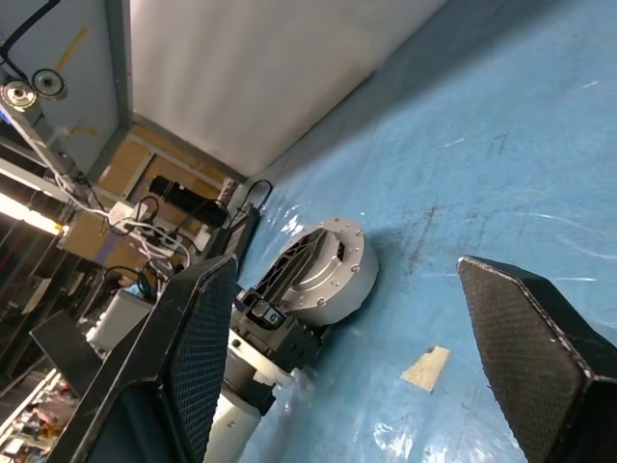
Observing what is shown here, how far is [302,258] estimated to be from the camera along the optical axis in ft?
0.993

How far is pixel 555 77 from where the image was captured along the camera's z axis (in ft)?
0.768

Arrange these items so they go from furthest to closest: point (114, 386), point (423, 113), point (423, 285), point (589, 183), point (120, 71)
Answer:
point (120, 71) > point (423, 113) > point (423, 285) > point (589, 183) > point (114, 386)

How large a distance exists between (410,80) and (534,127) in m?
0.248

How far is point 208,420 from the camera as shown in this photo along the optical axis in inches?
3.20

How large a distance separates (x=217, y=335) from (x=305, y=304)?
19.7 centimetres

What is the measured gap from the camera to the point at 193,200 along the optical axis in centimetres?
83.9

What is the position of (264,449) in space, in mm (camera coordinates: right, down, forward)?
(-31, 175, 309)

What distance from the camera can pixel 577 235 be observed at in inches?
6.73

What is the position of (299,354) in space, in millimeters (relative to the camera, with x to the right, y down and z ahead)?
(-3, 91, 288)

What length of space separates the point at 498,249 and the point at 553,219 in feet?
0.101

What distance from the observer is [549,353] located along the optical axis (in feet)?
0.217

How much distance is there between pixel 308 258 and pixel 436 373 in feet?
0.425

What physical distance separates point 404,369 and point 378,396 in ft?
0.081

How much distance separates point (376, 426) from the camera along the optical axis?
21.7cm

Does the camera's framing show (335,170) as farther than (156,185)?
No

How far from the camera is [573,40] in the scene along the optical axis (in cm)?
23.7

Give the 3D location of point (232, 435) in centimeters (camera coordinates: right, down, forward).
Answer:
(-5.0, 14.3, 26.8)

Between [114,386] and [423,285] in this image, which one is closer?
[114,386]

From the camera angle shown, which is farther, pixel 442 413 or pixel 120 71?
pixel 120 71

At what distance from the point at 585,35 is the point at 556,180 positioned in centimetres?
10.9

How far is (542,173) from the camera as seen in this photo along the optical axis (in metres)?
0.207

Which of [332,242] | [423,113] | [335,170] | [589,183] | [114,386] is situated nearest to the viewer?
[114,386]
